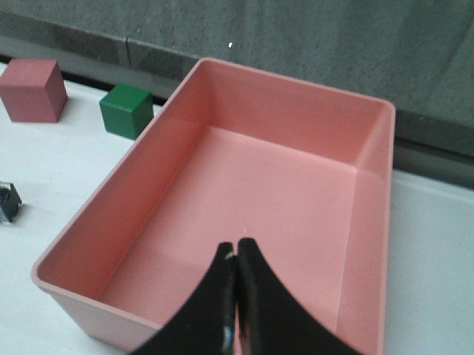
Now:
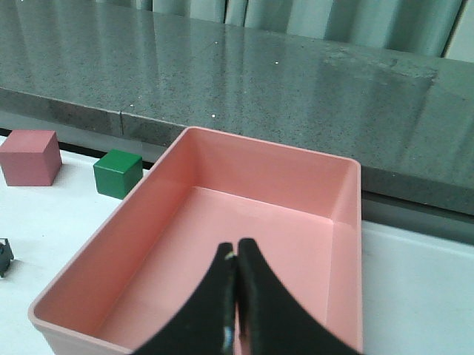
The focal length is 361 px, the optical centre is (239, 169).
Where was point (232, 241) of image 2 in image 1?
[248, 188]
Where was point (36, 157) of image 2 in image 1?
[38, 92]
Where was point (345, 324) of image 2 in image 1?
[367, 290]
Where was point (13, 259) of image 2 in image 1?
[21, 204]
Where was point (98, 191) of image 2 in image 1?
[107, 130]
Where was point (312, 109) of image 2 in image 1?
[343, 36]
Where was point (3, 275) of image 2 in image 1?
[11, 220]
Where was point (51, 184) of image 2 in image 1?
[57, 121]
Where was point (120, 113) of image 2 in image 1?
[126, 40]
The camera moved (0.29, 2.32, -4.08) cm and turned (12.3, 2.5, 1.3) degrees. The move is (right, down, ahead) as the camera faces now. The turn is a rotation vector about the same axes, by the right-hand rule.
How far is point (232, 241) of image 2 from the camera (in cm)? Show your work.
Same point in image 1: (248, 188)
Lens distortion: small
With the camera's turn undone = (248, 188) rotated by (-12.3, -2.5, -1.3) degrees = (234, 268)
Shift in y = 268 - 241 = 27 px
Pixels from centre = 268 - 169 = 99 px
Depth = (focal length * move down - pixels from centre * move ahead) / shift = (361 * 2.32 - 99 * (-4.08)) / 27 = (837.52 - (-403.92)) / 27 = 1241.44 / 27 = 46.0 cm
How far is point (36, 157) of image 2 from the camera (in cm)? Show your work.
Same point in image 1: (38, 92)
Lens distortion: small
With the camera's turn undone = (38, 92) rotated by (-12.3, -2.5, -1.3) degrees = (21, 174)
Shift in y = 174 - 157 = 17 px
Pixels from centre = 174 - 169 = 5 px
Depth = (focal length * move down - pixels from centre * move ahead) / shift = (361 * 2.32 - 5 * (-4.08)) / 17 = (837.52 - (-20.4)) / 17 = 857.92 / 17 = 50.5 cm
